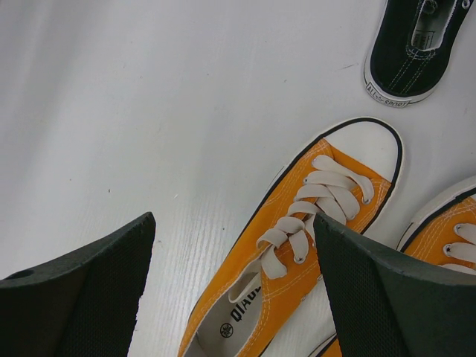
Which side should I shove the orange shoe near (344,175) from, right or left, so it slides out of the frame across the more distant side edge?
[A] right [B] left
A
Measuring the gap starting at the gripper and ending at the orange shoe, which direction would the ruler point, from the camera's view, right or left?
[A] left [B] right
B
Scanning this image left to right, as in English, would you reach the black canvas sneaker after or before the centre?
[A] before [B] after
B
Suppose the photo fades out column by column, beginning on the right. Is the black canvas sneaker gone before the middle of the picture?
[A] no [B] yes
B
